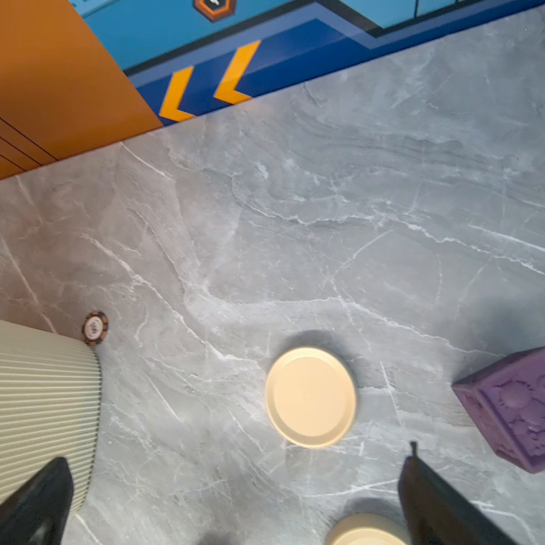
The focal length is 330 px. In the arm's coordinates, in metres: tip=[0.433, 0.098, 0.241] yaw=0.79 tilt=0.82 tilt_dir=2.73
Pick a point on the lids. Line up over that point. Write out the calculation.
Lids: pixel (310, 396)
Spot straight below the gripper: (322, 420)
Error right in the image ≈ -0.008 m
Error up in the image ≈ 0.018 m
Image right, in the arm's axes = (cos(yaw), sin(yaw)) = (cos(0.79), sin(0.79)) = (0.704, 0.710)
Image up, in the arm's axes = (-sin(yaw), cos(yaw)) = (-0.710, 0.704)
Move = error right × image right + error up × image up = -0.008 × (0.704, 0.710) + 0.018 × (-0.710, 0.704) = (-0.018, 0.007) m
Target = tip + move = (0.433, 0.098) + (-0.018, 0.007) = (0.415, 0.105) m
Distance to move = √((-0.018)² + 0.007²) = 0.019 m
Already lined up (within 0.02 m)? 0.019 < 0.02, so yes
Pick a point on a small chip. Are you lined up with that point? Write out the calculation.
Small chip: pixel (95, 328)
Spot straight below the gripper: (322, 420)
Error right in the image ≈ -0.275 m
Error up in the image ≈ 0.091 m
Image right, in the arm's axes = (cos(yaw), sin(yaw)) = (cos(0.79), sin(0.79)) = (0.704, 0.710)
Image up, in the arm's axes = (-sin(yaw), cos(yaw)) = (-0.710, 0.704)
Move = error right × image right + error up × image up = -0.275 × (0.704, 0.710) + 0.091 × (-0.710, 0.704) = (-0.258, -0.131) m
Target = tip + move = (0.433, 0.098) + (-0.258, -0.131) = (0.175, -0.033) m
Distance to move = √((-0.258)² + (-0.131)²) = 0.289 m
Lined up (within 0.02 m)? 0.289 ≥ 0.02, so no
